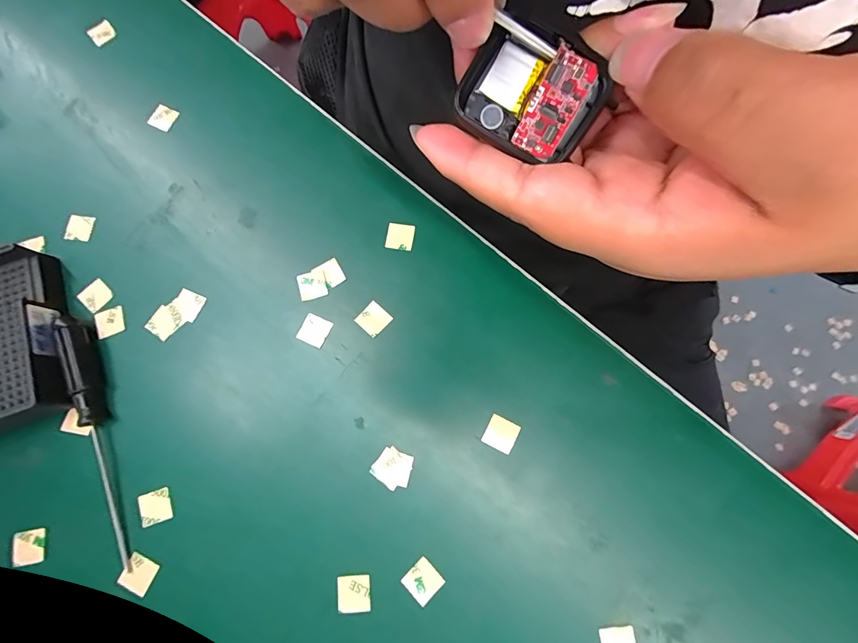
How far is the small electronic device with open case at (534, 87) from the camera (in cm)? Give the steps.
Opposite edges: (473, 58), (594, 122)
Physical size parallel to the image plane ≈ 4.5 cm
Size in pixels = sqrt((594 - 473)^2 + (122 - 58)^2) = 137 px
Focal length ≈ 380 px
Distance = focal length * physical size / size in pixels = 380 * 4.5 / 137 = 12.5 cm
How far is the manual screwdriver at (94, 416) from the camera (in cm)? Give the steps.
Opposite edges: (63, 315), (130, 570)
Physical size parallel to the image plane ≈ 13.4 cm
Size in pixels = sqrt((130 - 63)^2 + (570 - 315)^2) = 264 px
Distance = focal length * physical size / size in pixels = 380 * 13.4 / 264 = 19.3 cm
